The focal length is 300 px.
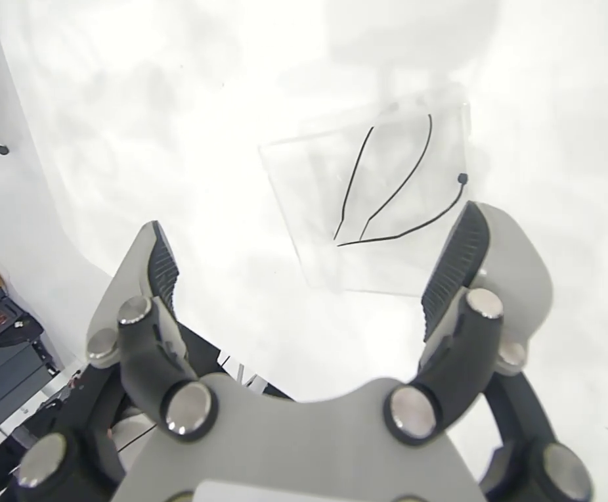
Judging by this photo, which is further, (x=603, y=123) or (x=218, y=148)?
(x=218, y=148)

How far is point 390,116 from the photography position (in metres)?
0.141

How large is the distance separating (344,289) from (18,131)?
228.3cm

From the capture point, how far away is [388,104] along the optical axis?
0.138 meters

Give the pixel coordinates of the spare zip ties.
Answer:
(395,196)

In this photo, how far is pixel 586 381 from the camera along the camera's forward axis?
0.623 feet

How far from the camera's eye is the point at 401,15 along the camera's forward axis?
11.3 centimetres

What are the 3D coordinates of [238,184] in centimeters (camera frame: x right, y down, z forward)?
(-4.9, -5.1, 21.4)

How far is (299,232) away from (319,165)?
0.057m

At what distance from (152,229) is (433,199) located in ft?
0.456

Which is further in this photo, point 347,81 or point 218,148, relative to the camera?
point 218,148

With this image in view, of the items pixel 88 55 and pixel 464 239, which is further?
pixel 88 55

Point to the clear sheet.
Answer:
(297,192)

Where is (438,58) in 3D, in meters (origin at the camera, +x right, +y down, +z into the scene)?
(0.060, -0.086, 0.117)

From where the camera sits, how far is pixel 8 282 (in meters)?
3.499

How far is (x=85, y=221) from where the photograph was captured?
1.168 ft

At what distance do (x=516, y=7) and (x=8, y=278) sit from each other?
474.6 centimetres

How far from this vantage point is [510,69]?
0.111 metres

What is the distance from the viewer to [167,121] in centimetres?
20.5
